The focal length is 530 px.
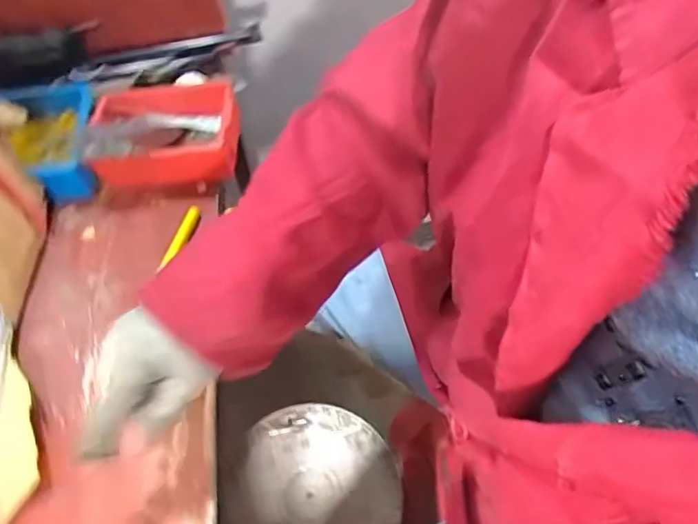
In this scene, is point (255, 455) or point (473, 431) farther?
point (255, 455)

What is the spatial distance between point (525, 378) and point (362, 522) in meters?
0.535

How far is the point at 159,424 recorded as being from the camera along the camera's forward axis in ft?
1.128

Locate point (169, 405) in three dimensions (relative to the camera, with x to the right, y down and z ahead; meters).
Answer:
(-0.116, 0.092, 0.345)

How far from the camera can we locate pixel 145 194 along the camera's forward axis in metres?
0.570

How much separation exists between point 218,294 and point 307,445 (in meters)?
0.498

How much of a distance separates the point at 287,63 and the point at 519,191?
513mm

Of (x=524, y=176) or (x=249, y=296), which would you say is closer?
(x=524, y=176)

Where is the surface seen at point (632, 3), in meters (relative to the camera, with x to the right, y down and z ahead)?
(0.101, -0.093, 0.191)

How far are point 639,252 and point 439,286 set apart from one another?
32.1 centimetres

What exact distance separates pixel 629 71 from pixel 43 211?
1.670 feet

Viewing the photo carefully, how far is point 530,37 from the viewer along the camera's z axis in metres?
0.247

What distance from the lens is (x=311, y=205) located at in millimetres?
373

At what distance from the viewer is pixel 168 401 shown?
1.131ft

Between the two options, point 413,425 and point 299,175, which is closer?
point 299,175

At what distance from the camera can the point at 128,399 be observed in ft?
1.104

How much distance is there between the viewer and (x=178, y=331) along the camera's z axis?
34.5cm

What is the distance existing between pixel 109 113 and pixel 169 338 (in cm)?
33.1

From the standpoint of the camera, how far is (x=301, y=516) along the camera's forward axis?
28.31 inches

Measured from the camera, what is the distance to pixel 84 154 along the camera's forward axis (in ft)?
1.665

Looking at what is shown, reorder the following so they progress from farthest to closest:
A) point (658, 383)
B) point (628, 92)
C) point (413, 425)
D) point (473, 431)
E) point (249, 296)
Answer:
point (413, 425)
point (249, 296)
point (473, 431)
point (658, 383)
point (628, 92)

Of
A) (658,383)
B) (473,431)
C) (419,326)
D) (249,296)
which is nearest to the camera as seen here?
(658,383)

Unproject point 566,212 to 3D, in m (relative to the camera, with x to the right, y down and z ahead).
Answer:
(0.092, -0.021, 0.226)
